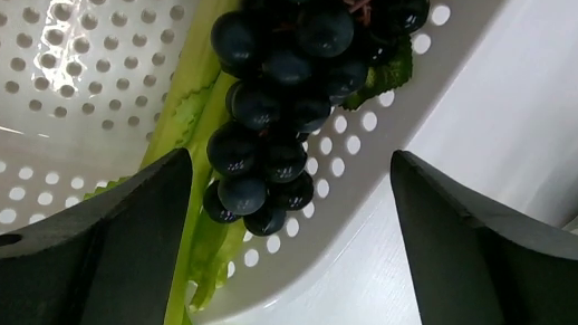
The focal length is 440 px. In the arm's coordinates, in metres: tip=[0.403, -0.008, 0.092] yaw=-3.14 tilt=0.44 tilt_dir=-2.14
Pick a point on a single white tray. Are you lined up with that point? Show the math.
Single white tray: pixel (30, 57)
Spot straight below the gripper: (288, 148)
Gap right in the image ≈ -0.098 m
Gap up in the image ≈ 0.015 m
Image right, in the arm's axes = (cos(yaw), sin(yaw)) = (cos(-3.14), sin(-3.14)) = (-1.000, -0.002)
Image up, in the arm's axes = (-sin(yaw), cos(yaw)) = (0.002, -1.000)
Move = gap right * image right + gap up * image up = -0.098 * (-1.000, -0.002) + 0.015 * (0.002, -1.000) = (0.098, -0.015) m
New position = tip + move = (0.403, -0.008) + (0.098, -0.015) = (0.501, -0.023) m
Distance to move = sqrt(0.098^2 + (-0.015)^2) = 0.099 m
Lined up (within 0.02 m)? 0.099 >= 0.02, so no
